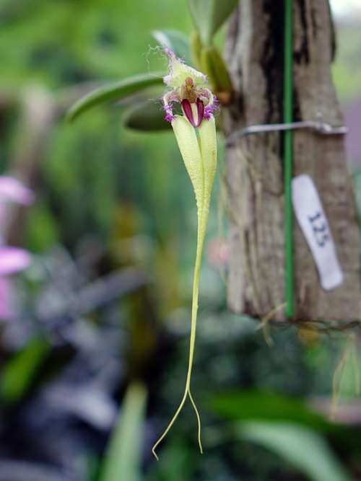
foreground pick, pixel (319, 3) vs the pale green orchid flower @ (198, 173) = pale green orchid flower @ (198, 173)
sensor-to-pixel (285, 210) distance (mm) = 438
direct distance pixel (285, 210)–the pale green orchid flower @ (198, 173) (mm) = 152
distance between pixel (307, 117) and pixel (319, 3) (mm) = 58
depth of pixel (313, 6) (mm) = 433
